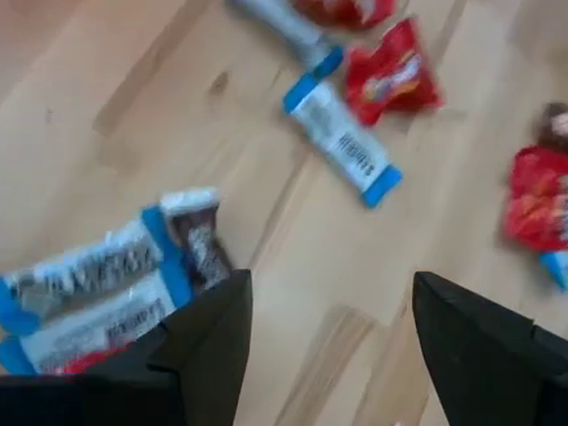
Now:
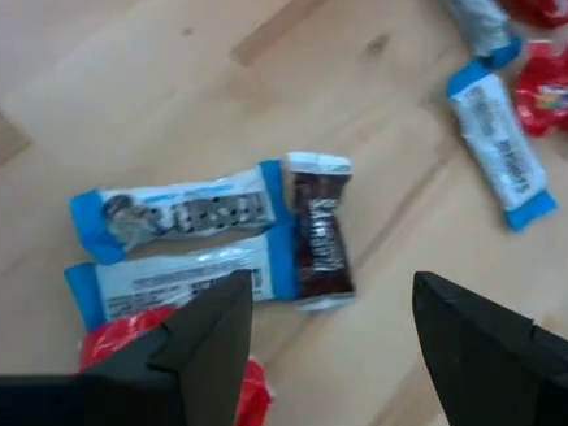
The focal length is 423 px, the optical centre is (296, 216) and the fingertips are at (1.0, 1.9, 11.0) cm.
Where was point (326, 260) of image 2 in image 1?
[214, 275]
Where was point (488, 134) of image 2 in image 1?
[328, 134]
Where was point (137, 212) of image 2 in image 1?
[41, 288]
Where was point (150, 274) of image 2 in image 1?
[66, 332]
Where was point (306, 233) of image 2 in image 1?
[191, 260]
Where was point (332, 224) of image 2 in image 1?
[211, 246]
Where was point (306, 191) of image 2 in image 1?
[184, 225]
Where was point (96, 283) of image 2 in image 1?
[23, 353]
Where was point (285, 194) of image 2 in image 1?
[167, 231]
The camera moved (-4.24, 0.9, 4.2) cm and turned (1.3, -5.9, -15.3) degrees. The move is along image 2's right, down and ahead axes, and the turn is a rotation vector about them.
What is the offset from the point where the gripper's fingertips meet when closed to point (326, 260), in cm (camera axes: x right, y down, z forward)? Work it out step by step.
Same point in image 1: (214, 275)
Lens distortion: small
Corrected for the turn = (214, 275) rotated by (-1.3, 5.9, 15.3) degrees = (244, 266)
Shift in x = 244 - 326 = -82 px
Pixels from centre = 244 - 296 = -52 px
Depth = (focal length · move right - pixels from centre · move ahead) / shift = (423 · (-4.24) - (-52) · 4.2) / (-82) = (-1793.52 - (-218.4)) / (-82) = -1575.12 / (-82) = 19.2 cm
Right of the camera = (x - centre x) · depth / focal length = (326 - 296) · 19.2 / 423 = 1.4 cm
Down from the camera = (y - centre y) · depth / focal length = (260 - 216) · 19.2 / 423 = 2.0 cm
Offset = (right, down, depth) - fingertips = (1.4, 2.0, 19.2) - (1.0, 1.9, 11.0) = (0.4, 0.1, 8.2) cm
Would closing now pinch that exact spot? no
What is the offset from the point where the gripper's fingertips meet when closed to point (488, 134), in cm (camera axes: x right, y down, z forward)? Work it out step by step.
Same point in image 1: (328, 134)
Lens distortion: small
Corrected for the turn = (328, 134) rotated by (-1.3, 5.9, 15.3) degrees = (391, 160)
Shift in x = 391 - 488 = -97 px
Pixels from centre = 391 - 296 = 95 px
Depth = (focal length · move right - pixels from centre · move ahead) / shift = (423 · (-4.24) - 95 · 4.2) / (-97) = (-1793.52 - 399) / (-97) = -2192.52 / (-97) = 22.6 cm
Right of the camera = (x - centre x) · depth / focal length = (488 - 296) · 22.6 / 423 = 10.3 cm
Down from the camera = (y - centre y) · depth / focal length = (134 - 216) · 22.6 / 423 = -4.4 cm
Offset = (right, down, depth) - fingertips = (10.3, -4.4, 22.6) - (1.0, 1.9, 11.0) = (9.3, -6.3, 11.6) cm
Would closing now pinch that exact spot? no
